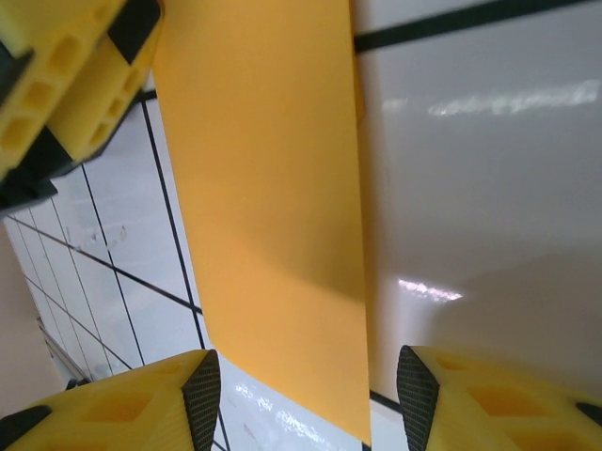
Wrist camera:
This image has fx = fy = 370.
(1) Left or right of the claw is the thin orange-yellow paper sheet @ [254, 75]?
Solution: Left
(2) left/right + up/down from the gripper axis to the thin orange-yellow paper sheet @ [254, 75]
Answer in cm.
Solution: Left 1.6 cm / up 6.4 cm
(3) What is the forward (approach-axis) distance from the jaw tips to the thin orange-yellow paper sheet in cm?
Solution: 4.7 cm
